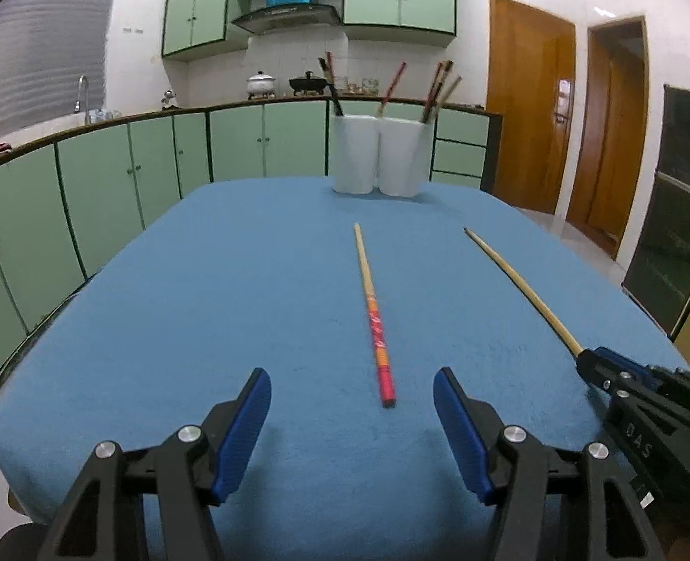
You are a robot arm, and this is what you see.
distance camera pixel (441, 303)
a: 216 mm b: 402 mm
Answer: a
What's the range from the camera to the red chopstick seen at (373, 316)?
a: 311 mm b: 193 mm
Answer: b
If you measured from the camera, would pixel (107, 198) or pixel (435, 499) be closer?
a: pixel (435, 499) b: pixel (107, 198)
Answer: a
Pick the farther one: pixel (274, 159) or pixel (489, 418).
a: pixel (489, 418) b: pixel (274, 159)
Answer: b
Does the camera see pixel (422, 340) from a shorter distance than pixel (326, 97)?
a: No b: Yes
Answer: b
